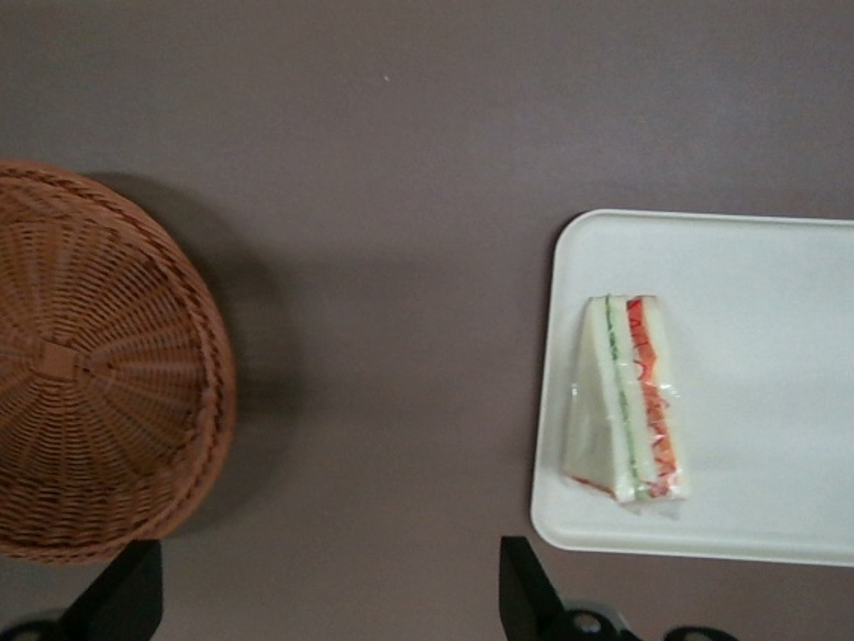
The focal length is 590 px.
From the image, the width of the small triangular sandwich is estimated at seventy-one millimetres.
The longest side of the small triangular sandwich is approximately one hundred forty-three millimetres.
